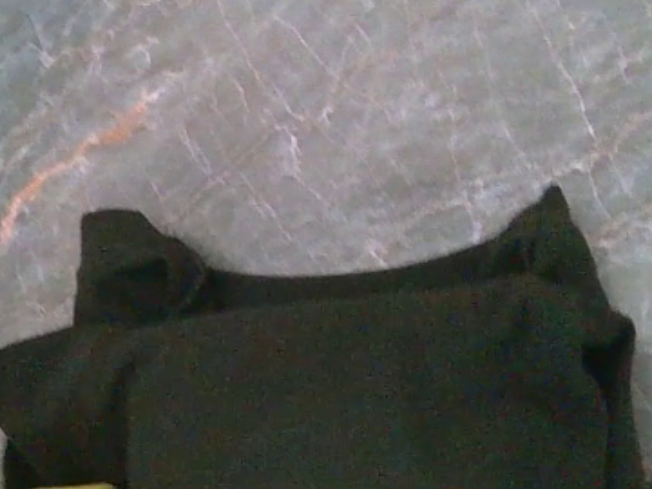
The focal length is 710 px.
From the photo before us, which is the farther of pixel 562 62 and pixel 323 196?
pixel 323 196

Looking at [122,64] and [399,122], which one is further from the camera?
[122,64]

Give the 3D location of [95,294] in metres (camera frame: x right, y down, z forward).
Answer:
(-0.071, 0.015, 0.211)

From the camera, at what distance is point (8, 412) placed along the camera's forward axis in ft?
0.636

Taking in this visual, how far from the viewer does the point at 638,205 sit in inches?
6.67

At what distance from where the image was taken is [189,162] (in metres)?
0.231

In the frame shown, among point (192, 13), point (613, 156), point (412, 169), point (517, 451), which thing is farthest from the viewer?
point (192, 13)

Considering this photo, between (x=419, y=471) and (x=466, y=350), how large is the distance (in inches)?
1.12

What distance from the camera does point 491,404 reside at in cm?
15.7

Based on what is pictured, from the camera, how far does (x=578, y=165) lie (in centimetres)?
17.7

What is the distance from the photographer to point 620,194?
17.2cm

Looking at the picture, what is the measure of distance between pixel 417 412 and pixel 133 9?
0.181m

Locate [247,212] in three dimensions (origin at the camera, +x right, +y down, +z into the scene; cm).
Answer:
(-2.4, -1.0, 21.7)

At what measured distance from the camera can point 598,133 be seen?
6.95 inches

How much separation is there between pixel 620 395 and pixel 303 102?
118 mm

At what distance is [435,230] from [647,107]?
0.056 m

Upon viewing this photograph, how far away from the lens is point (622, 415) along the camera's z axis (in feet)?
0.513

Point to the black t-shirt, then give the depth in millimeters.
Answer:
[368,395], 162 millimeters
